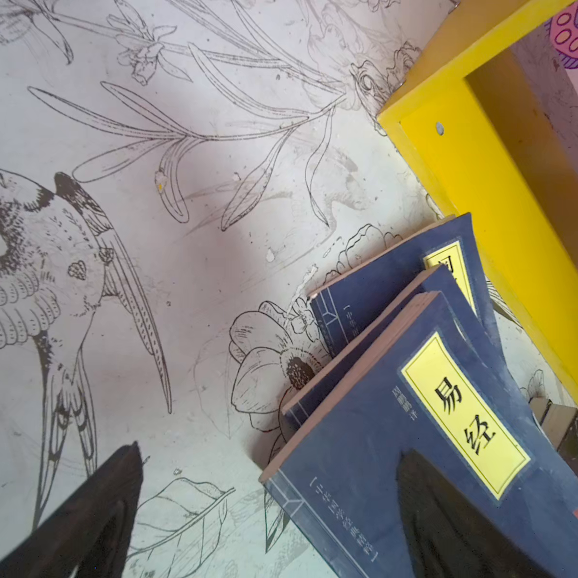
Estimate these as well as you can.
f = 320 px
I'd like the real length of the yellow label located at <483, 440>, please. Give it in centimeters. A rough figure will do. 9 centimeters
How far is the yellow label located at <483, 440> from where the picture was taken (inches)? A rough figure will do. 7 inches
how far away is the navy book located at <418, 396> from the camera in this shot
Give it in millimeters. 177 millimeters
